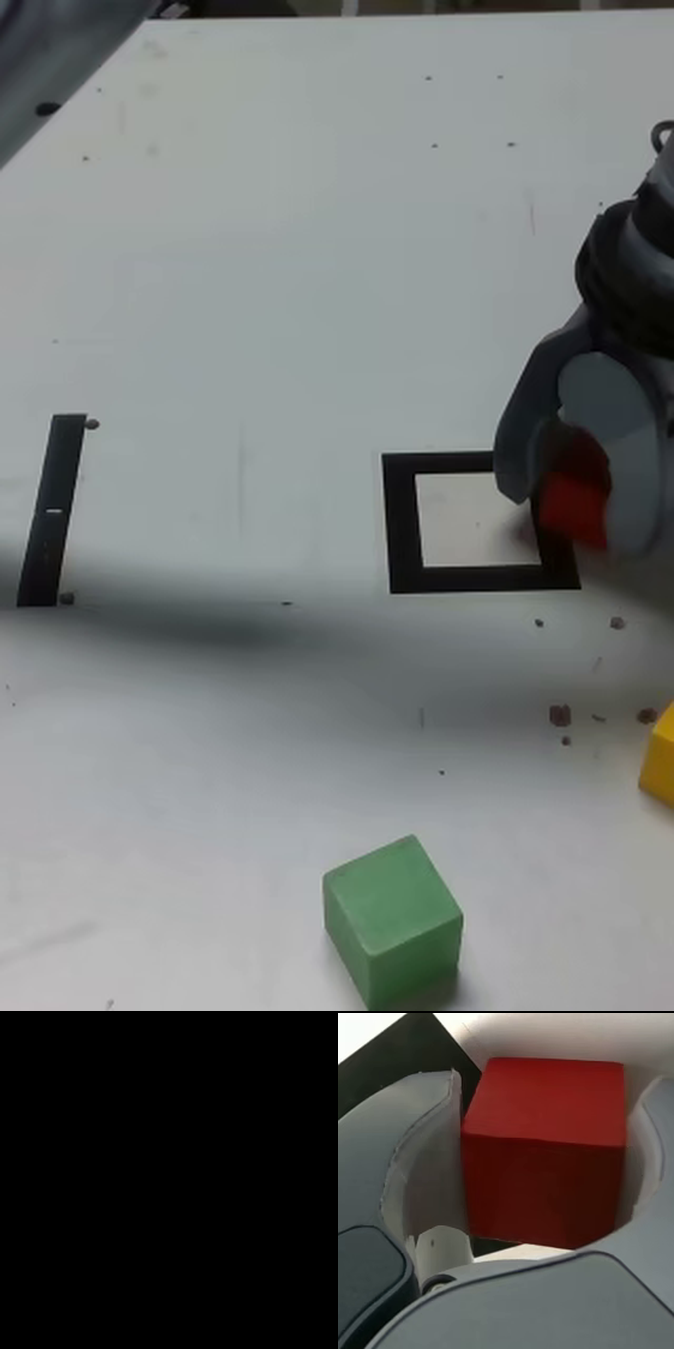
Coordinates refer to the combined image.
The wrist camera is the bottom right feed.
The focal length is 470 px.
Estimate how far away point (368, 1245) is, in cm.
7.3
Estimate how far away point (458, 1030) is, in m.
0.146
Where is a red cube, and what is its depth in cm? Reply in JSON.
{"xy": [548, 1149], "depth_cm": 11.1}
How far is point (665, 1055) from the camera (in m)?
0.133
